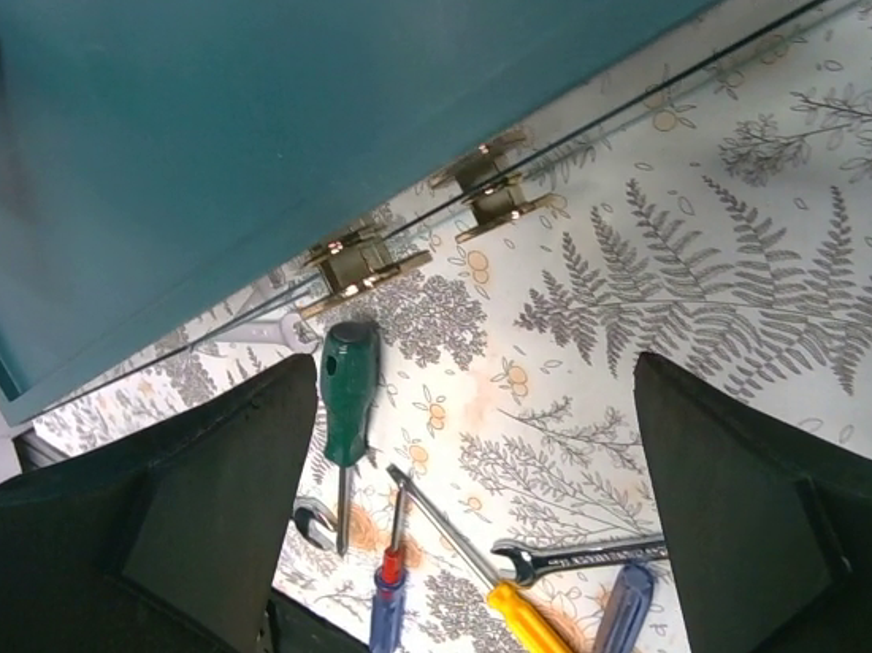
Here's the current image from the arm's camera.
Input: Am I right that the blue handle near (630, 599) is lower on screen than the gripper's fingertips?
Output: yes
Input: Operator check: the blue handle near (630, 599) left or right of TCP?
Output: right
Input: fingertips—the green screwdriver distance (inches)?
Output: 7 inches
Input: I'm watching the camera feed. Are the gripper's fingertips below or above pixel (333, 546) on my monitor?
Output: above
